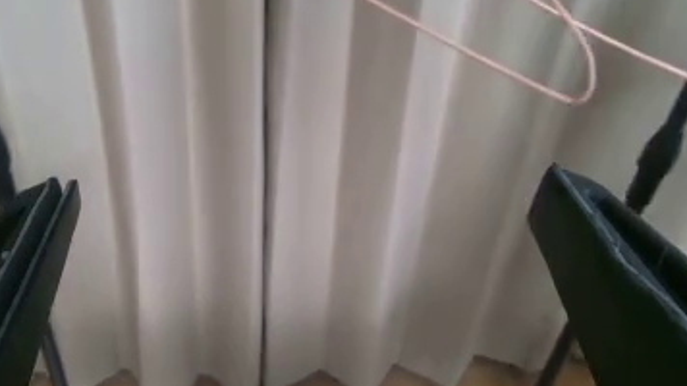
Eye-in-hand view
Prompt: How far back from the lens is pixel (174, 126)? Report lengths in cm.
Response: Around 97.8 cm.

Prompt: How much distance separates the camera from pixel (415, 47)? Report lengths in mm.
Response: 923 mm or so.

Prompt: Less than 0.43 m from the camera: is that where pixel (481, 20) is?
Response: No.

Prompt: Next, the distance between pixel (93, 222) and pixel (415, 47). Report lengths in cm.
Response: Estimated: 61.0 cm.

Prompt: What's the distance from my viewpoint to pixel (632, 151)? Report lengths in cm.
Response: Estimated at 111.2 cm.

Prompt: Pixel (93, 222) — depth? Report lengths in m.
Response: It's 1.066 m away.

